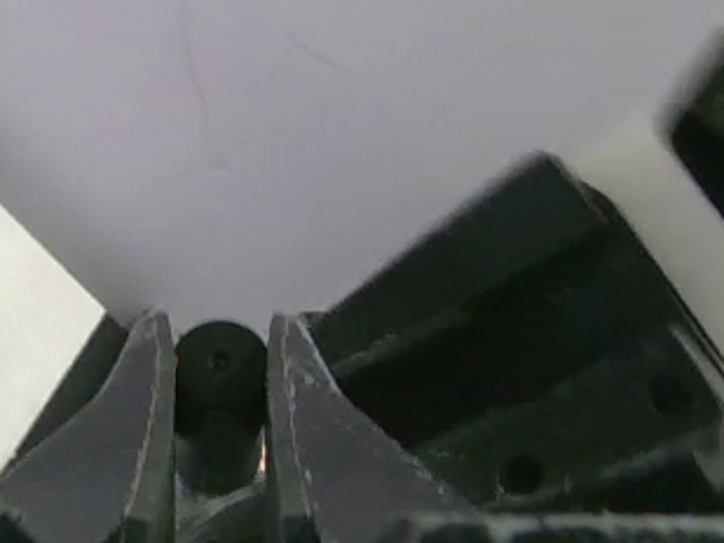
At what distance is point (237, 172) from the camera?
0.839 metres

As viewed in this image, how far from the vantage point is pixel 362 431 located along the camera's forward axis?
97mm

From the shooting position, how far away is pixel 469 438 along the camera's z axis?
0.622 ft

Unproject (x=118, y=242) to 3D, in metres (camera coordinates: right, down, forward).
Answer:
(-0.240, -0.029, 0.884)

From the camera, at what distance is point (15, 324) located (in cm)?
74.4

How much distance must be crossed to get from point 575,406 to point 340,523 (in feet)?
0.413

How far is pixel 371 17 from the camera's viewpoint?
763 mm

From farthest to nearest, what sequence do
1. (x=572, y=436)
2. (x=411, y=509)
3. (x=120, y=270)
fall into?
(x=120, y=270), (x=572, y=436), (x=411, y=509)

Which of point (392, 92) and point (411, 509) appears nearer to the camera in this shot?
point (411, 509)

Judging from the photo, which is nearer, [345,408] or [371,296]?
[345,408]

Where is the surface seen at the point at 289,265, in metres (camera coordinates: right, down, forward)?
(-0.071, -0.006, 0.882)

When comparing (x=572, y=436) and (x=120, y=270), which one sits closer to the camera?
(x=572, y=436)

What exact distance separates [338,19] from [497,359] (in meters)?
0.609

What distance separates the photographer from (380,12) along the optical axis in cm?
76.0

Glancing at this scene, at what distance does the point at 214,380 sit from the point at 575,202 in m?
0.102

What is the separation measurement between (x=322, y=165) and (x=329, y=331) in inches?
25.41

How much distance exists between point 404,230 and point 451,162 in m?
0.078

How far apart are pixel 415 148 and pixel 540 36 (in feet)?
0.455

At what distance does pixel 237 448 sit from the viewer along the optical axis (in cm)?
13.5

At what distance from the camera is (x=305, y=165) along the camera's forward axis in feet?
2.727

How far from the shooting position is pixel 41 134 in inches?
32.95

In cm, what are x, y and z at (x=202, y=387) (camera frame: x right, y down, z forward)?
(-2.3, 1.6, 13.0)

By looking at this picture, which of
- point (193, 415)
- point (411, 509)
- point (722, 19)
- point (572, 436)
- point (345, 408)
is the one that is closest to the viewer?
point (411, 509)
